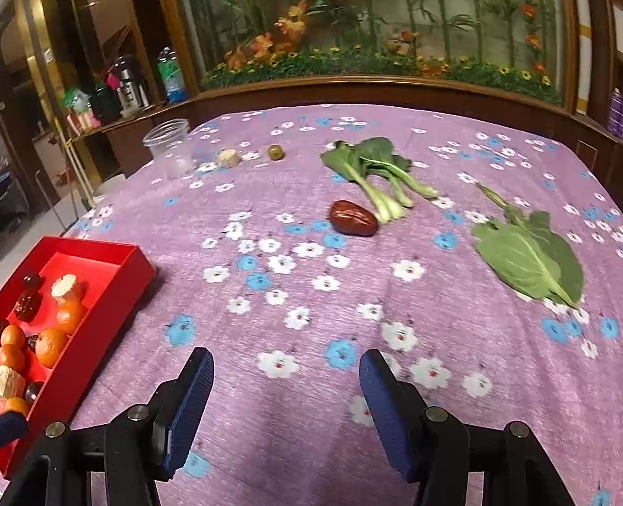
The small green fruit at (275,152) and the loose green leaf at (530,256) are 14.3 inches apart.
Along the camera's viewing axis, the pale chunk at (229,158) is 17.1 inches out.
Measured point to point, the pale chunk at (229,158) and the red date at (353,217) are 10.1 inches apart.
